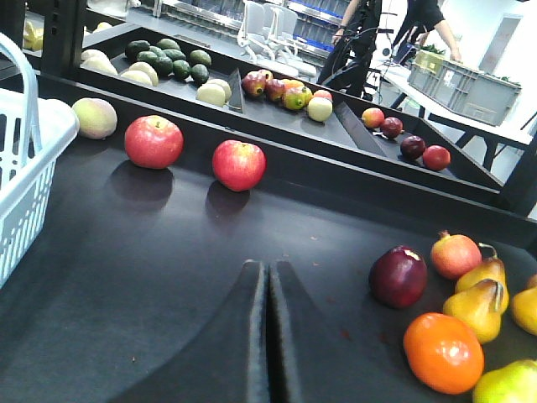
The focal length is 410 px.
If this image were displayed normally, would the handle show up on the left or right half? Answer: Left.
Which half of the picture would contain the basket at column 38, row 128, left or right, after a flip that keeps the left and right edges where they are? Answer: Left.
